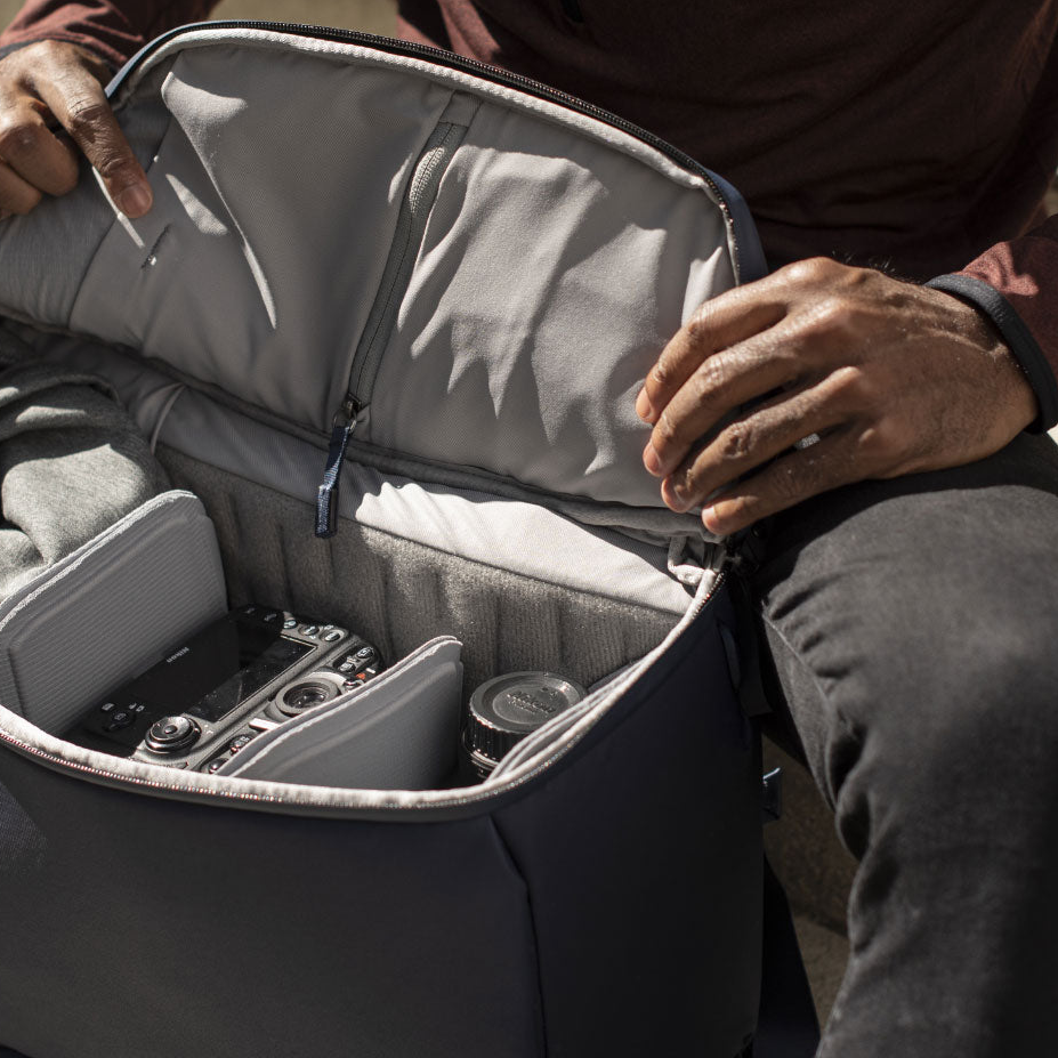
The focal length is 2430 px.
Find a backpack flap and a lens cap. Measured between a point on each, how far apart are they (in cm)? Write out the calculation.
Backpack flap: at (388, 257), depth ~ 125.8 cm
Lens cap: at (514, 713), depth ~ 117.6 cm
Difference across the image ~ 23.5 cm
Depth difference = 125.8 - 117.6 = 8.2 cm
Distance = sqrt(difference across the image**2 + depth difference**2) = sqrt(23.5**2 + 8.2**2) = 24.9 cm
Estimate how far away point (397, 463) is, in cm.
127.9
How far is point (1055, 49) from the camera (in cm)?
134.9
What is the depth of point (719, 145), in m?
1.303
